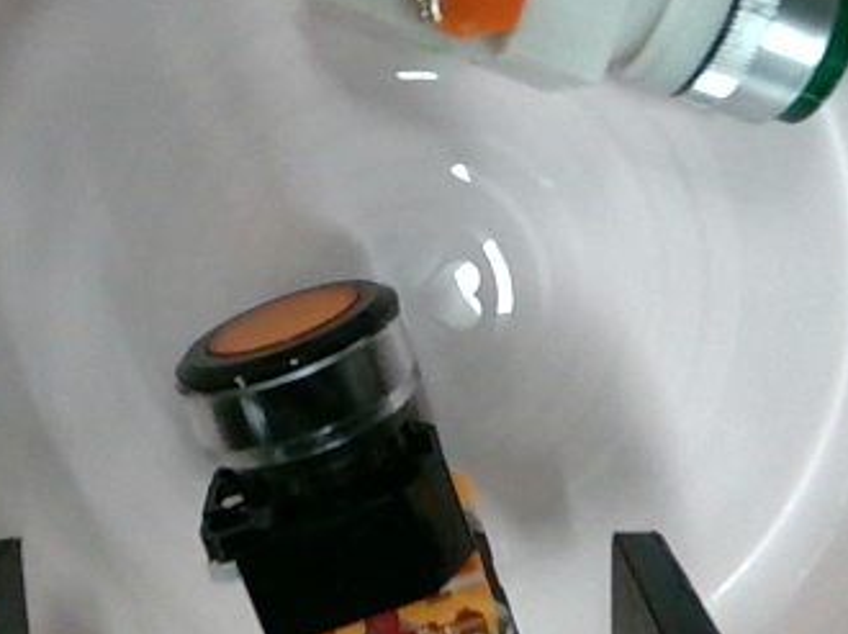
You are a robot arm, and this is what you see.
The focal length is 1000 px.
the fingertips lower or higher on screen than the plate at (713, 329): lower
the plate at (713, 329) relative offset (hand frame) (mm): 66 to the right / 36 up / 7 forward
